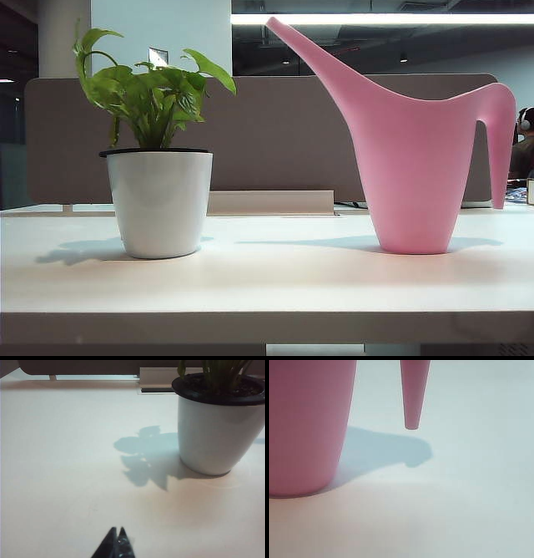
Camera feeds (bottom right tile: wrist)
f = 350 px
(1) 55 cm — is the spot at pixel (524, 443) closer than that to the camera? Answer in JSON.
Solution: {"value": true}
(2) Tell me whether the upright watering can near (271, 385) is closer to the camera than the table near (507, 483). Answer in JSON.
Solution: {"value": true}
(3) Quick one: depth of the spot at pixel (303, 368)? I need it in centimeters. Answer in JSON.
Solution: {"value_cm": 21.7}
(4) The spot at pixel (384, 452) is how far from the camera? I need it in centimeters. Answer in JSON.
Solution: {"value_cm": 38.3}
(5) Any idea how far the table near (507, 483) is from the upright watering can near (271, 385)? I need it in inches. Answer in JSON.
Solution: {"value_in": 9.2}
